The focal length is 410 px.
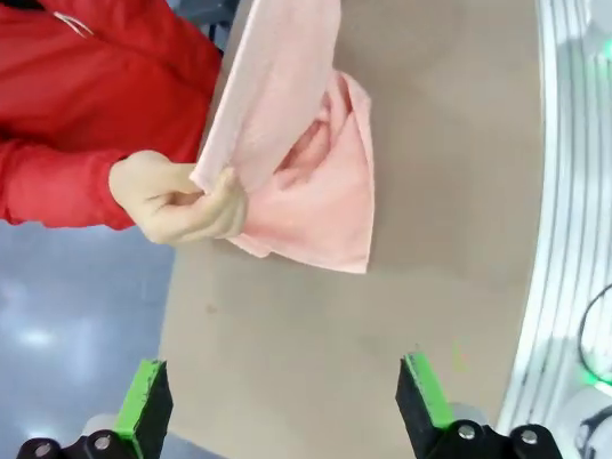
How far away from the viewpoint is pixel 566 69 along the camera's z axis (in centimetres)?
68.2

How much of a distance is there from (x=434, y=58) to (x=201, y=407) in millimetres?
731

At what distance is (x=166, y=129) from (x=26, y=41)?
0.305m

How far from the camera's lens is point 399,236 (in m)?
0.614

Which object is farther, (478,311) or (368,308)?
(368,308)

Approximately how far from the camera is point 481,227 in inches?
22.55

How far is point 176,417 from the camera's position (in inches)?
27.52

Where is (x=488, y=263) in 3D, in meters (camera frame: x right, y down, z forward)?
(0.265, 0.046, 0.561)

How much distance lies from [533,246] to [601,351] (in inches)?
10.90

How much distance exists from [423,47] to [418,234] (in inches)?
12.74

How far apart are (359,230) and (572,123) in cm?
48.0

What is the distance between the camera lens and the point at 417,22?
65.7 centimetres

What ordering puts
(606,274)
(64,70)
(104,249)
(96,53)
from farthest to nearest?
1. (104,249)
2. (606,274)
3. (96,53)
4. (64,70)

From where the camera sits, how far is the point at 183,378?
2.316 feet

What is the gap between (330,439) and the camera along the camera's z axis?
1.961ft

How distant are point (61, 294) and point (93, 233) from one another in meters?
0.436

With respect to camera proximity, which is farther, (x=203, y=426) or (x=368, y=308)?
(x=203, y=426)

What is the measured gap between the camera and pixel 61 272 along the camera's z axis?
2088 millimetres

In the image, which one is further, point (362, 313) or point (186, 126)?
point (186, 126)

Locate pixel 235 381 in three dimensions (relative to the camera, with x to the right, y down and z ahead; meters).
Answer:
(-0.119, 0.260, 0.668)

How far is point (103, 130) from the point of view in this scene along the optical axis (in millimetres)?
578

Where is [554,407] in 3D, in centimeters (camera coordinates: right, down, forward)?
(44.9, 30.9, 60.0)

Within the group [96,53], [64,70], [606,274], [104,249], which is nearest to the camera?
[64,70]
